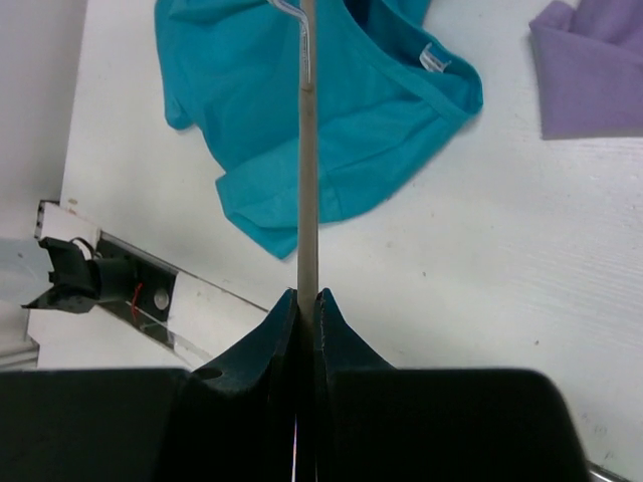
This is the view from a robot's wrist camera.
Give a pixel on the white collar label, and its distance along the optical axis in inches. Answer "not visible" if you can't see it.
(432, 58), 13.1 inches

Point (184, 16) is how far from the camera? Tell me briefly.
Looks like 20.0 inches.

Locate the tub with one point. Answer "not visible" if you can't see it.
not visible

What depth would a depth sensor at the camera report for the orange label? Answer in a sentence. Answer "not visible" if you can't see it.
not visible

